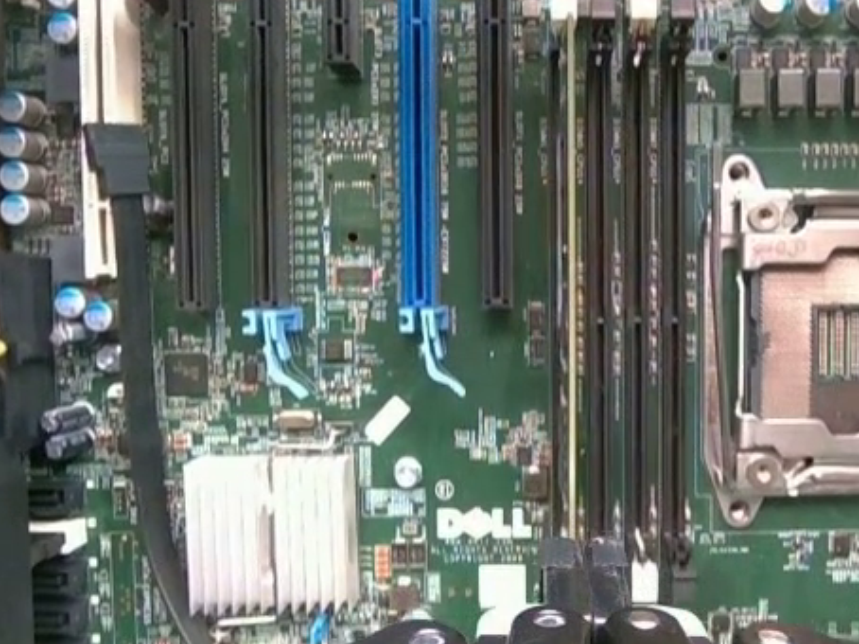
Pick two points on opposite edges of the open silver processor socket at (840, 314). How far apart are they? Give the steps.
Actual size ≈ 8.3 cm
Opposite edges: (840, 192), (840, 495)
Size in pixels = 495 - 192 = 303 px
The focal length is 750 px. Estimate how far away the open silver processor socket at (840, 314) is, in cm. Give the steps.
Distance from the camera = focal length * actual size / size in pixels = 750 * 8.3 / 303 = 20.5 cm
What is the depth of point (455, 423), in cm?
20.8
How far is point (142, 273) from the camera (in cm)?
19.5
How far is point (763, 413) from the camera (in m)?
0.205
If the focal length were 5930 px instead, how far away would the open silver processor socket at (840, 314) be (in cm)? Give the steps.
Distance from the camera = focal length * actual size / size in pixels = 5930 * 8.3 / 303 = 162.4 cm
